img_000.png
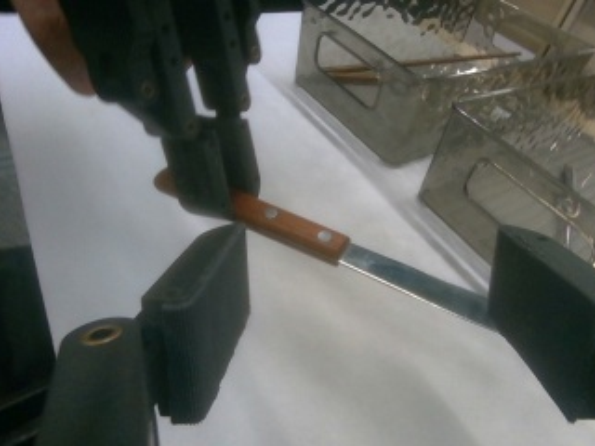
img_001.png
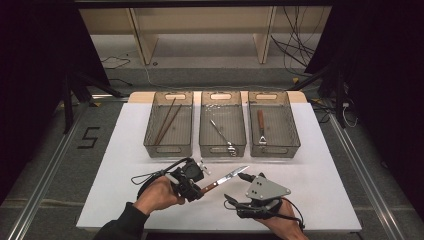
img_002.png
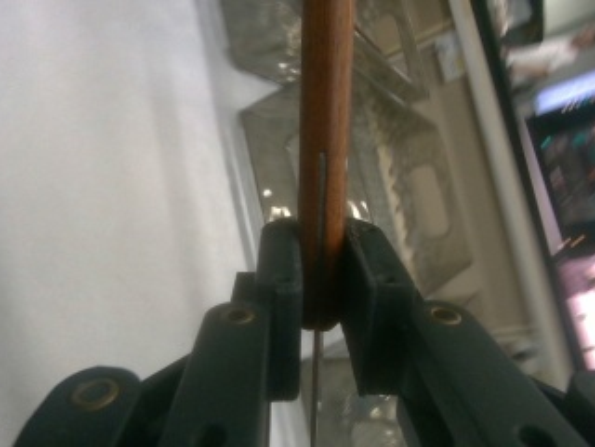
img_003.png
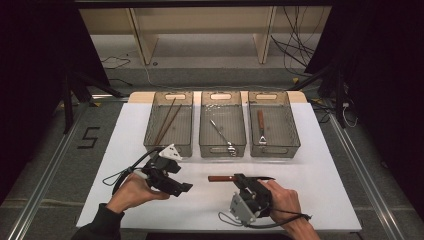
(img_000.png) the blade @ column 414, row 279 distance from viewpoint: 16 cm.
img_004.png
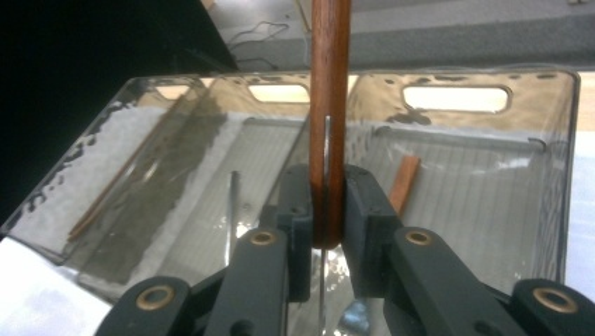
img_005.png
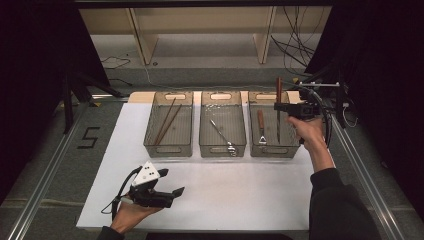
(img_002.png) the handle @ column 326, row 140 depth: 9 cm.
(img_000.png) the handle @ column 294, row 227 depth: 18 cm.
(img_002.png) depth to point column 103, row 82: 19 cm.
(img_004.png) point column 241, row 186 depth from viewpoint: 36 cm.
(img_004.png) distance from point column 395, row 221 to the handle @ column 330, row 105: 4 cm.
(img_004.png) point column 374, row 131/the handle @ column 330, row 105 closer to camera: The handle @ column 330, row 105.
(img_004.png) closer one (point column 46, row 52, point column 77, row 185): Point column 77, row 185.
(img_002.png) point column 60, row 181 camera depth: 16 cm.
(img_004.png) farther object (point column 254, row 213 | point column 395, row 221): Point column 254, row 213.
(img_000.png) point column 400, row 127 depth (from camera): 29 cm.
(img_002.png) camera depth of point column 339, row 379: 24 cm.
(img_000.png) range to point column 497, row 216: 24 cm.
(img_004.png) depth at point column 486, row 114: 26 cm.
